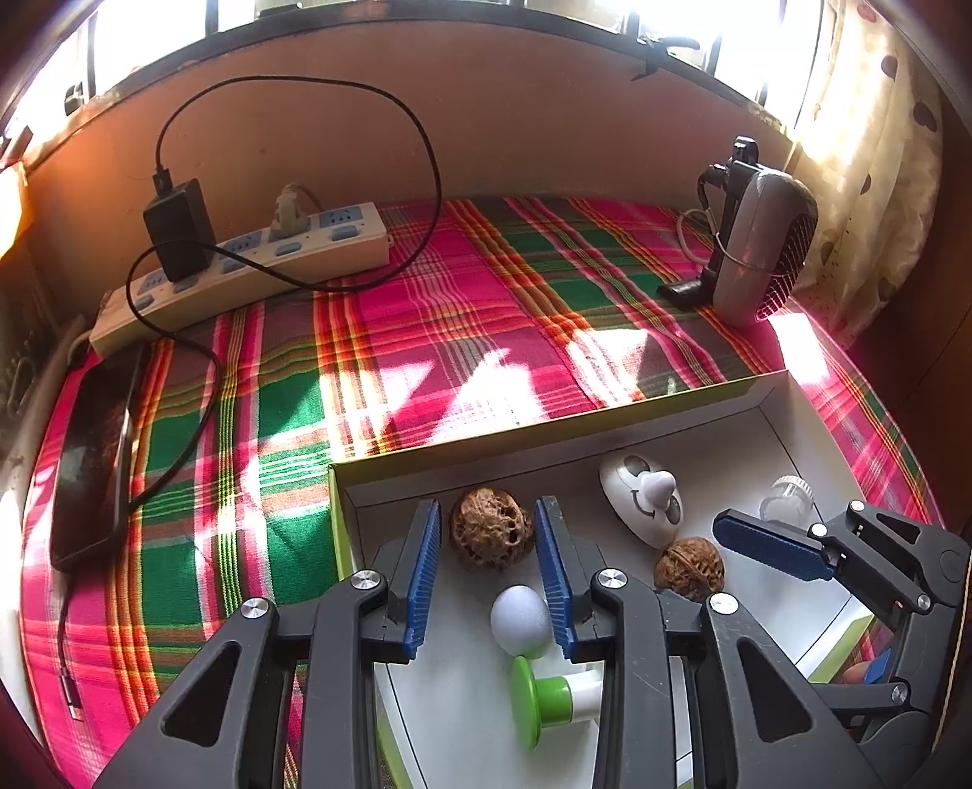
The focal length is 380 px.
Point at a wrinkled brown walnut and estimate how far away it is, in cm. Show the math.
Position in the image: (490, 530)
Endpoints: (459, 499), (520, 560)
Size in the image = √((520 − 459)² + (560 − 499)²) = 86 px
Real size ≈ 2.8 cm
Depth = focal length × real size / size in the image = 380 × 2.8 / 86 = 12.4 cm
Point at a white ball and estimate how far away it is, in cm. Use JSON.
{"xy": [520, 618], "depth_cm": 9.9}
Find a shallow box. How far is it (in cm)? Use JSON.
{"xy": [524, 434], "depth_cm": 12.9}
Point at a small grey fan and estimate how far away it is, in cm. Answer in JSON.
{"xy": [759, 243], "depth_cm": 18.5}
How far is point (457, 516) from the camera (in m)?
0.118
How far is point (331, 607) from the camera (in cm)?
6.7
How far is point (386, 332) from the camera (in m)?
0.204
